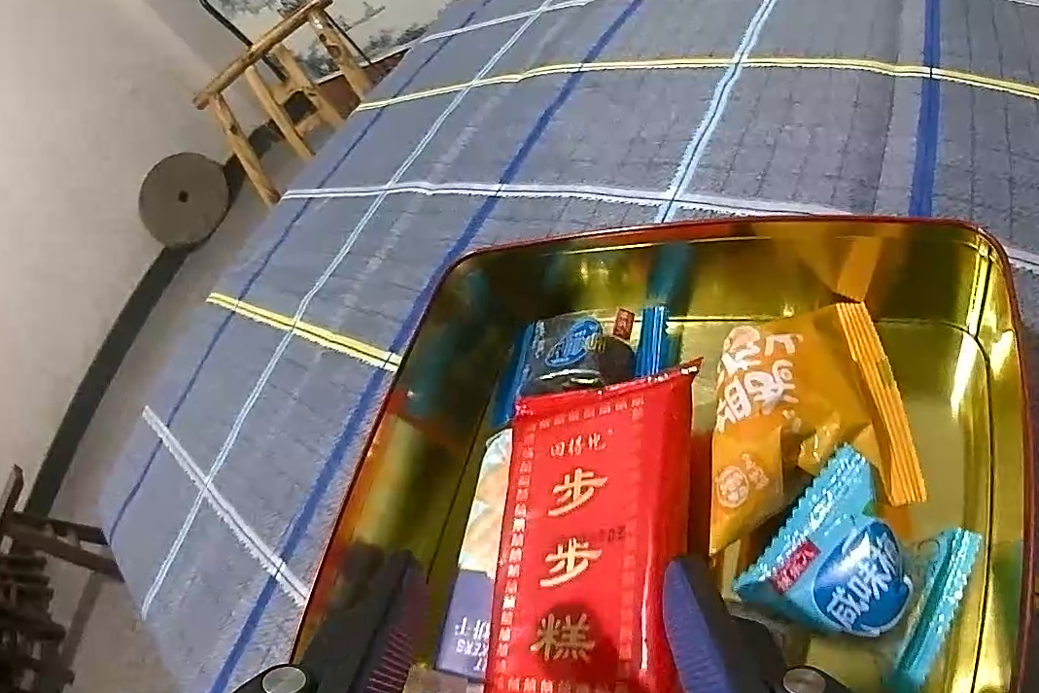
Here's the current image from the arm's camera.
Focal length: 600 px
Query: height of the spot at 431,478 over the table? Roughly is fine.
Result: Its height is 23 millimetres.
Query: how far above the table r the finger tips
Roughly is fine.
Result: I'd estimate 54 millimetres.
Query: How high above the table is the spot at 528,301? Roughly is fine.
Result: Its height is 25 millimetres.
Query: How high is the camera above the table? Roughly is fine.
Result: The camera is at 170 millimetres.
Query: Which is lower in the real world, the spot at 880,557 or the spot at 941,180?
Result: The spot at 941,180 is lower.
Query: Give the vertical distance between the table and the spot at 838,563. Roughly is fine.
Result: It's 32 millimetres up.
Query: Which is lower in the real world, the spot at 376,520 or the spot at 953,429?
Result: It's the spot at 953,429.
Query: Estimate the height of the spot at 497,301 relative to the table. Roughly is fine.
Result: It's 31 millimetres up.
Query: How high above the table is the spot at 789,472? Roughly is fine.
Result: Its height is 30 millimetres.
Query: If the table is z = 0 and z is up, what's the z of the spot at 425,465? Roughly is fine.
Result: It's 27 millimetres up.
